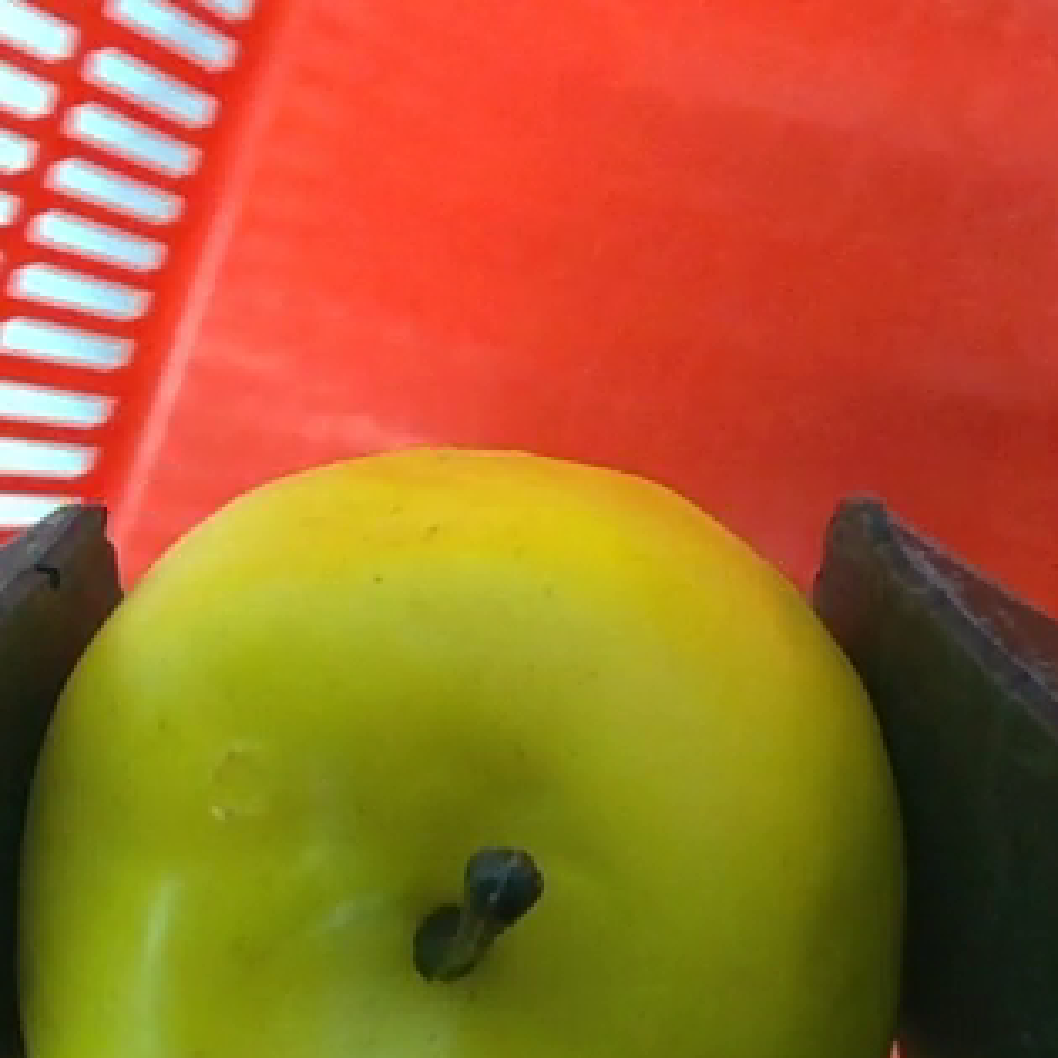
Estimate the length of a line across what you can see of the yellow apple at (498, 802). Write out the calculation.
Physical size ~ 6.5 cm
Endpoints: (31, 802), (895, 802)
Size in the image = 895 - 31 = 864 px
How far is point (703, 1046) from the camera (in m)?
0.092
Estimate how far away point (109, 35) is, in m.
0.350
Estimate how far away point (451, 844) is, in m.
0.095
